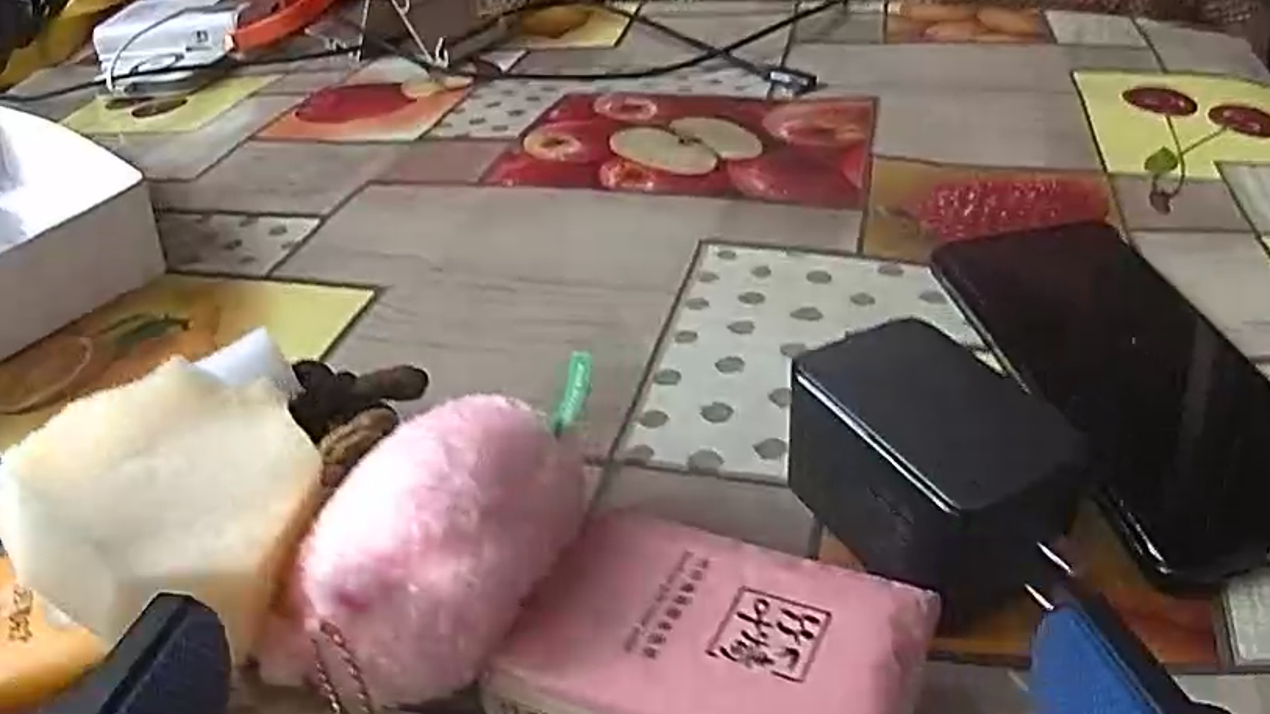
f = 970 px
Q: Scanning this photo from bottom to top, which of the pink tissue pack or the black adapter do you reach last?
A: the black adapter
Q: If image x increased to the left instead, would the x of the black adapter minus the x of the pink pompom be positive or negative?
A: negative
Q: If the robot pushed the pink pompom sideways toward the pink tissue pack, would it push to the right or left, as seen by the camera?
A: right
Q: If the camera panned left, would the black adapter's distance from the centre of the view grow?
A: yes
